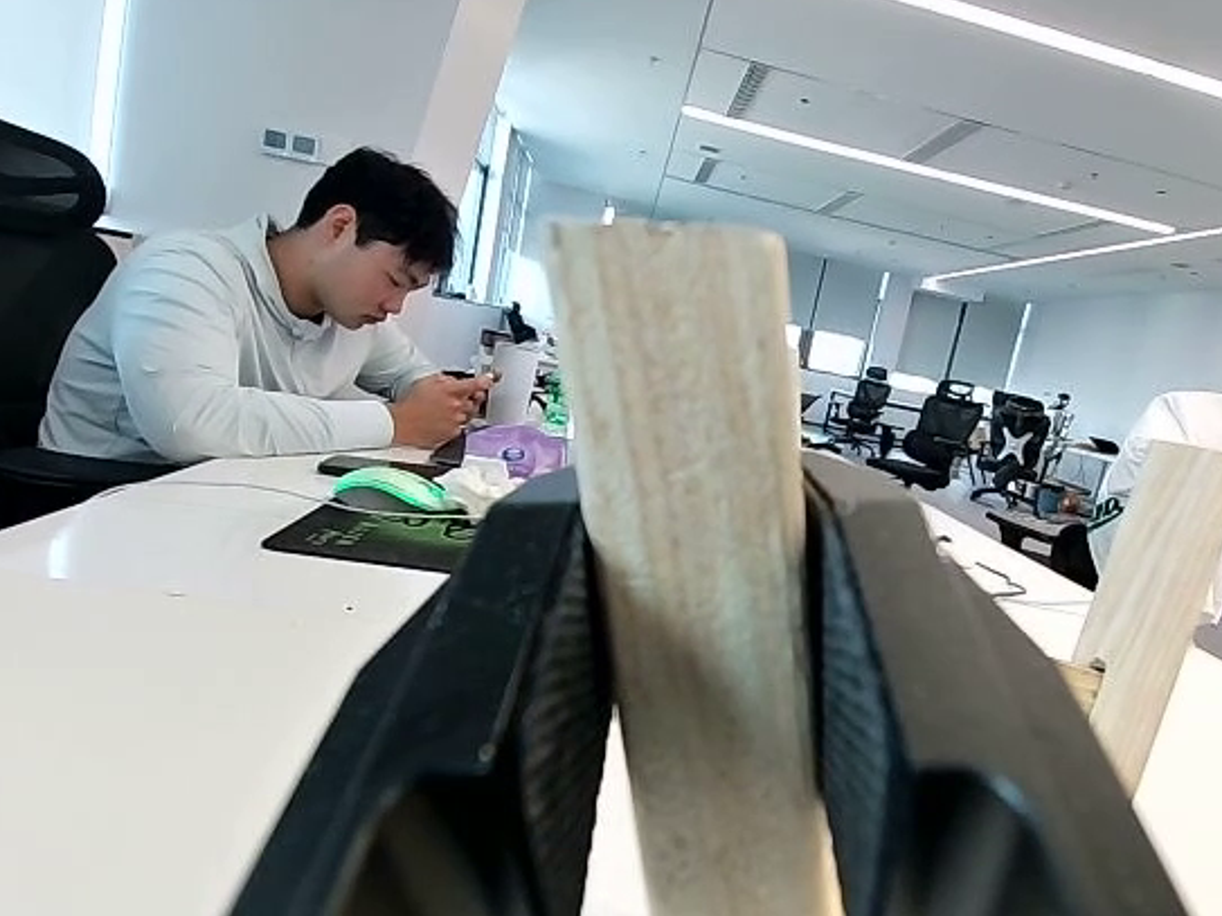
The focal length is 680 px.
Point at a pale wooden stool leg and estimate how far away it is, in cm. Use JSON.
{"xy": [667, 338], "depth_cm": 6.9}
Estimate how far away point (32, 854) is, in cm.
24.3
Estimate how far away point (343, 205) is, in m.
1.05
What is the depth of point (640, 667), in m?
0.07
